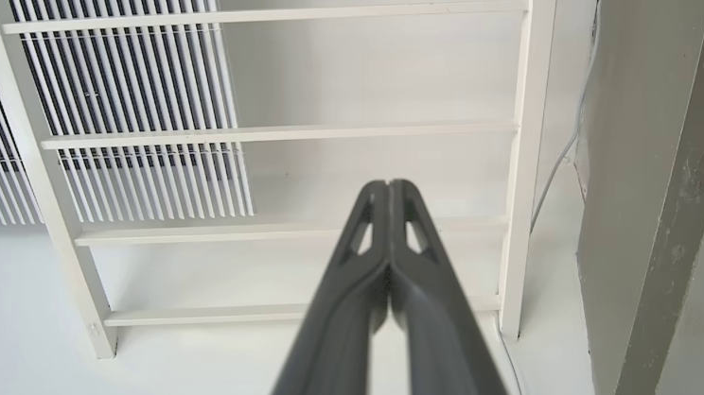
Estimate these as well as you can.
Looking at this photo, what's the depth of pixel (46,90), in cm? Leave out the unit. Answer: 79.8
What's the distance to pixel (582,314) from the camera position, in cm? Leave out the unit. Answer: 97.3
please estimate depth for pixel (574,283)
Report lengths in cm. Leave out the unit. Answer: 98.9
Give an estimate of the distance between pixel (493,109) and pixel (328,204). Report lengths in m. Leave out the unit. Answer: 0.426
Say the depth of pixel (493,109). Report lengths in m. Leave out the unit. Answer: 0.991
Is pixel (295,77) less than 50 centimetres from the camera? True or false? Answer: false
